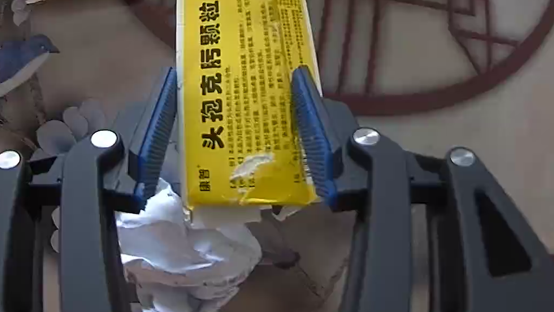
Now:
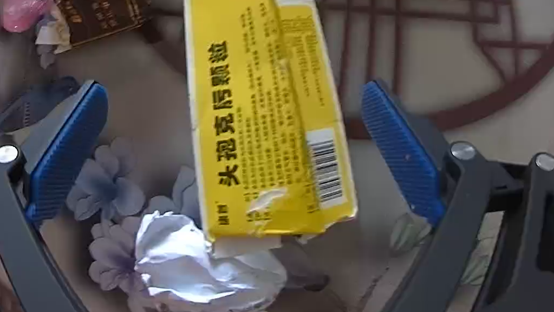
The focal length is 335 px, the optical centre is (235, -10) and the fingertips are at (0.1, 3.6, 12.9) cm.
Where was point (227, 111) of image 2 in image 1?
[215, 71]
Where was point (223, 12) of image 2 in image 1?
out of view
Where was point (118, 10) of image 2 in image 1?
out of view
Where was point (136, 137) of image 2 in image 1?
[107, 98]
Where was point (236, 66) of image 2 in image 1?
[227, 26]
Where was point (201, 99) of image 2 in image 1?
[189, 57]
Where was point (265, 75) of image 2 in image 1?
[257, 36]
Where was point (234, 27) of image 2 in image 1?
out of view
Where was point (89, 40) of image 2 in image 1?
out of view
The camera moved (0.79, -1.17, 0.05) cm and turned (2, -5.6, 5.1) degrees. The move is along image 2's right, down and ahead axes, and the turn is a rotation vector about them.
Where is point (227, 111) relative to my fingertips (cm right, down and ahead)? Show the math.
In image 1: (215, 71)
Lens distortion: too large to triangulate
Depth by eye ≈ 11.6 cm
Right of the camera ≈ -0.3 cm
Down from the camera ≈ 4.4 cm
Offset = (right, down, depth) − fingertips = (-0.3, 4.4, 11.6) − (0.1, 3.6, 12.9) = (-0.4, 0.8, -1.3) cm
Would closing now pinch that exact spot? yes
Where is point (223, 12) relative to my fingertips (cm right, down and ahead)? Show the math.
In image 1: out of view, so can't triangulate
Depth by eye ≈ 13.5 cm
Right of the camera = (x − centre x) × depth / focal length = (223 − 235) × 13.5 / 335 = -0.5 cm
Down from the camera = (y − centre y) × depth / focal length = (12 − (-10)) × 13.5 / 335 = 0.9 cm
Offset = (right, down, depth) − fingertips = (-0.5, 0.9, 13.5) − (0.1, 3.6, 12.9) = (-0.6, -2.7, 0.6) cm
Would closing now pinch that exact spot? no
